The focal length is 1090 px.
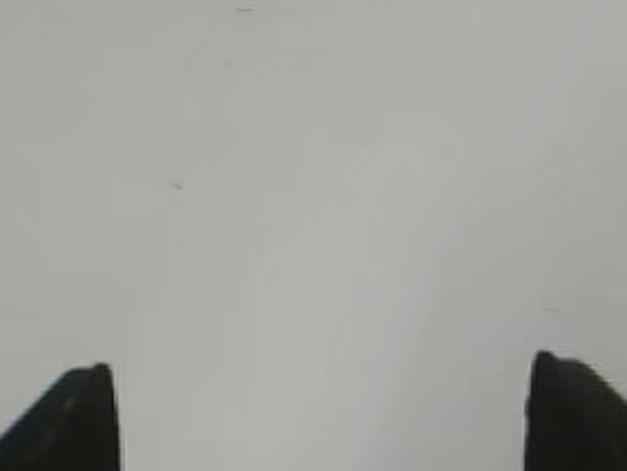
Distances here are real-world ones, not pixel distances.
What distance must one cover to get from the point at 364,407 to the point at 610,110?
0.162 m

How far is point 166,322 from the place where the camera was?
378 millimetres

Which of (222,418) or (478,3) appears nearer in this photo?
(222,418)

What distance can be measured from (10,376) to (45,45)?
0.500ft

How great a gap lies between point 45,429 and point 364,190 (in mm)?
313

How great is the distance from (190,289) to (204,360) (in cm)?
2.9

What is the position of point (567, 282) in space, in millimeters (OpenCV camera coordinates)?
(90, 17, 386)

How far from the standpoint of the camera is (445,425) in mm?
355

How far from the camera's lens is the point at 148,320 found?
0.379m

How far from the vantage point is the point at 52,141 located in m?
0.424

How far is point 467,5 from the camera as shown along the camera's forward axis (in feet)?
1.523

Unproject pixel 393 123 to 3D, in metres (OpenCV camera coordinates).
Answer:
(0.032, -0.044, 0.427)

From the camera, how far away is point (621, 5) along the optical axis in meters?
0.462

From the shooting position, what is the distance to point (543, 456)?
111 millimetres

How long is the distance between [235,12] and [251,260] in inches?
4.98

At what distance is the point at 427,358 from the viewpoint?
0.369 meters

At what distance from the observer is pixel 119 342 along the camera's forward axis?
0.374 meters

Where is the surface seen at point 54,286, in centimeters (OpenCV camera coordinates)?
(-9.1, 1.8, 38.7)

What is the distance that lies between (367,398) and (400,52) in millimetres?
157
